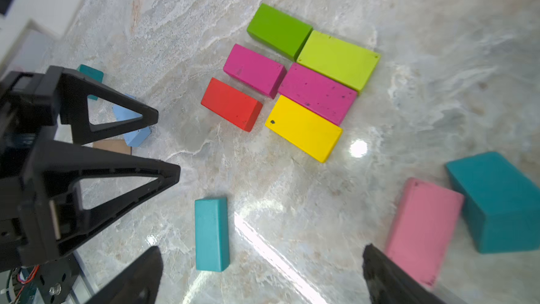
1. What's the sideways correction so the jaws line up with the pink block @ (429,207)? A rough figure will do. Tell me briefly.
Best guess: 11 centimetres to the right.
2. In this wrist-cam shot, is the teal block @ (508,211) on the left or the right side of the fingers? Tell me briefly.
Hmm, right.
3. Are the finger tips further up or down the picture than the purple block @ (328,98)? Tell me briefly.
In the picture, the finger tips appear further down.
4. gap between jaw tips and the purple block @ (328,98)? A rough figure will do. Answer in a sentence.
I estimate 12 centimetres.
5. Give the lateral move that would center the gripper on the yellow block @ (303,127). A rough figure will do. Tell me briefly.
Something like 3 centimetres to the right.
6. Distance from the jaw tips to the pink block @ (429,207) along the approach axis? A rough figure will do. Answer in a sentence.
I'd say 4 centimetres.
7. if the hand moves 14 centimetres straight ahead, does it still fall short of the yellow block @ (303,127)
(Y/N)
N
